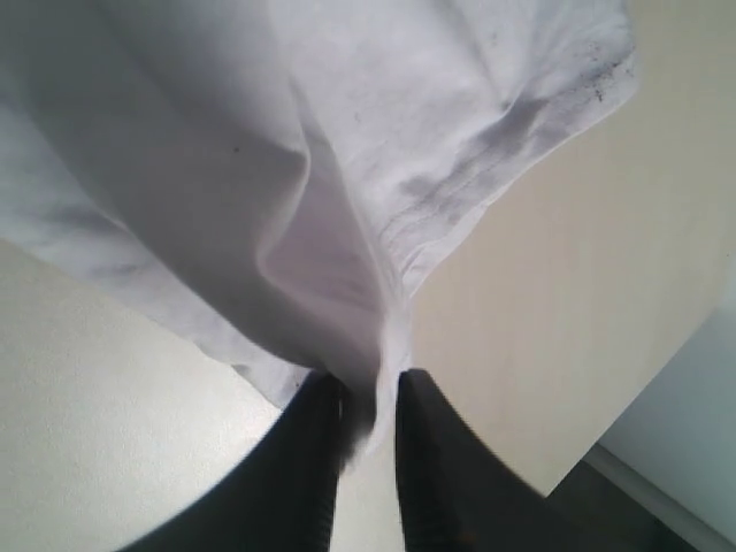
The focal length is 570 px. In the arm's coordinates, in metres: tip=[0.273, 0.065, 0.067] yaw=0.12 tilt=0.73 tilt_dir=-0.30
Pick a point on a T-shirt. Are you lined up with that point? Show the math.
T-shirt: at (346, 173)
Spot straight below the gripper: (214, 253)
Gap right in the picture ≈ 0.056 m
Gap up in the picture ≈ 0.004 m
Picture right, in the arm's axes = (cos(yaw), sin(yaw)) = (cos(0.12), sin(0.12)) = (0.993, 0.120)
Picture up, in the arm's axes = (-sin(yaw), cos(yaw)) = (-0.120, 0.993)
Move = gap right × picture right + gap up × picture up = 0.056 × (0.993, 0.120) + 0.004 × (-0.120, 0.993) = (0.055, 0.011) m
Target = tip + move = (0.273, 0.065) + (0.055, 0.011) = (0.328, 0.076) m
Length of the move = √(0.055² + 0.011²) = 0.056 m
Lined up (within 0.02 m)? 0.056 ≥ 0.02, so no
